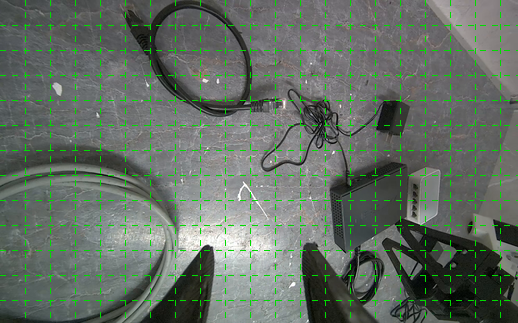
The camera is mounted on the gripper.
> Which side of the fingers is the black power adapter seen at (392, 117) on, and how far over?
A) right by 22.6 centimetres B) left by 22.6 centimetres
A
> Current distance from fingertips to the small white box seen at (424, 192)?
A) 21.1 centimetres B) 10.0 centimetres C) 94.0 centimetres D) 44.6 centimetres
D
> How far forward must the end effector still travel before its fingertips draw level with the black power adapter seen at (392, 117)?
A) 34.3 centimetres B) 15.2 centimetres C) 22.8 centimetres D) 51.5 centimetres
C
